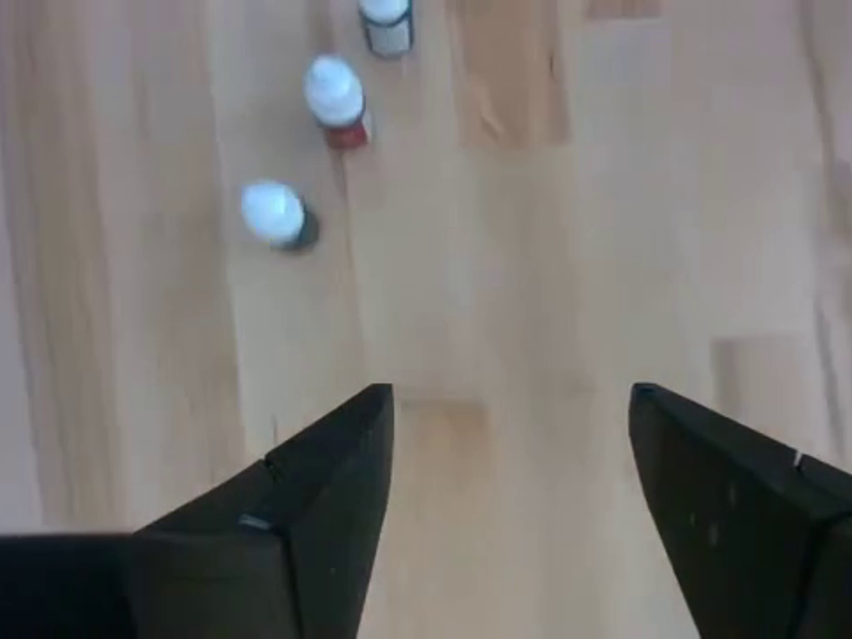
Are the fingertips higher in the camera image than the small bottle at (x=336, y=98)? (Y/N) N.
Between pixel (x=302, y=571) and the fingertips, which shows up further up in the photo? The fingertips.
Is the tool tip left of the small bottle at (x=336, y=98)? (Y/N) N.
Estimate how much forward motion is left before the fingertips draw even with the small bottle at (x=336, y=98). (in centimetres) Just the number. 9.5
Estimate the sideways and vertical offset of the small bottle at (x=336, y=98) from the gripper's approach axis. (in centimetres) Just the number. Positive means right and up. [-5.3, 5.7]
